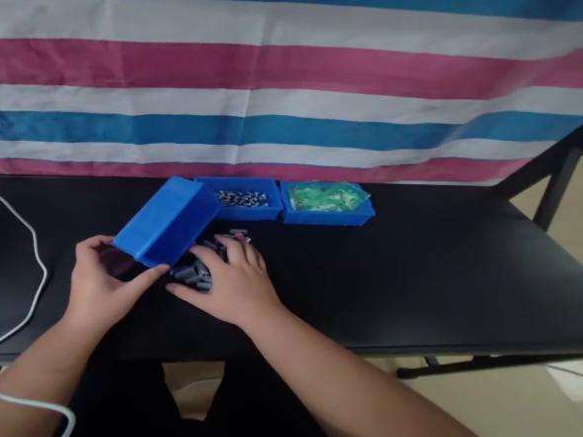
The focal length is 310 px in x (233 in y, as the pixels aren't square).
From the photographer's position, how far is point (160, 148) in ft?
1.596

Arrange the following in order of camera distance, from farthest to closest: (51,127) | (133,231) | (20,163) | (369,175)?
1. (369,175)
2. (20,163)
3. (51,127)
4. (133,231)

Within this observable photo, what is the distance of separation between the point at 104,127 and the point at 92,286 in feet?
1.037

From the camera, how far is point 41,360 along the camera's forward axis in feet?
0.882

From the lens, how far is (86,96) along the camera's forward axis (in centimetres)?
36.0

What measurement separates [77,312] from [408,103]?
585 millimetres

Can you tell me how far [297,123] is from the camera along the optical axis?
1.677 ft

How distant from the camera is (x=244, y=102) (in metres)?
0.442

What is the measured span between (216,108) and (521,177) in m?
0.655

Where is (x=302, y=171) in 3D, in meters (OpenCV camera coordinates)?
(0.019, -0.129, 0.645)

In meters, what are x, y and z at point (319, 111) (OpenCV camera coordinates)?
(0.042, -0.221, 0.491)

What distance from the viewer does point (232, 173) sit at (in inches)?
23.06

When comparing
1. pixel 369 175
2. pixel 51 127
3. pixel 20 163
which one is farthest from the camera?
pixel 369 175

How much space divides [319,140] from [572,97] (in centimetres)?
40.3

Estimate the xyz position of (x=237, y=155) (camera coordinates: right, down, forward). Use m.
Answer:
(-0.099, -0.152, 0.552)

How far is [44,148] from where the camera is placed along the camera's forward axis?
0.431m

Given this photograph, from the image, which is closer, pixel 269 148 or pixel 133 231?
pixel 133 231

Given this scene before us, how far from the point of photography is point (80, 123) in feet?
1.328

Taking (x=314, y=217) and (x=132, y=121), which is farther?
(x=314, y=217)

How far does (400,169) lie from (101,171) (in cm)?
61.2

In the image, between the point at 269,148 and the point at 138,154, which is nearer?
the point at 138,154

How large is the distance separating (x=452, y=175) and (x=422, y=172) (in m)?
0.068

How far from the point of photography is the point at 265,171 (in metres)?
0.614
